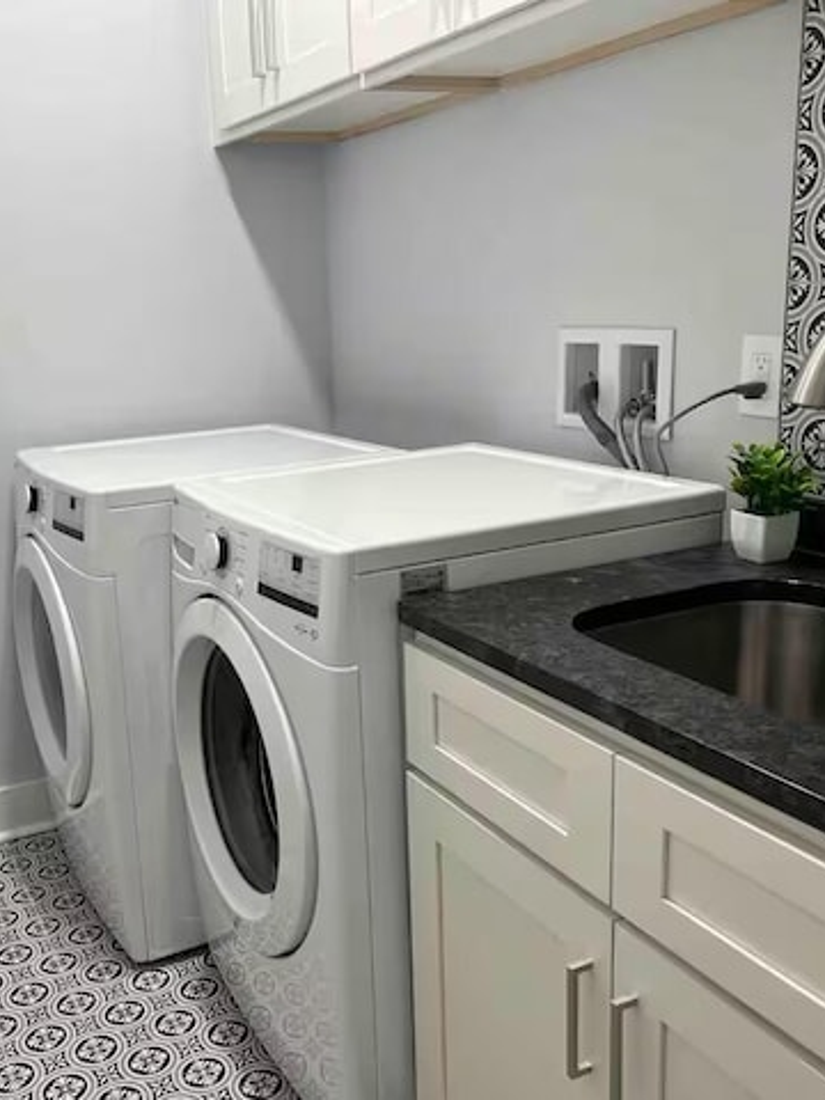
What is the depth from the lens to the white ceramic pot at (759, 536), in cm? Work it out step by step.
Opposite edges: (729, 535), (797, 535)
Actual size across the view ≈ 9.2 cm
Size in the image = 797 - 729 = 68 px
Focal length ≈ 1080 px
Depth = focal length · actual size / size in the image = 1080 · 9.2 / 68 = 146.1 cm
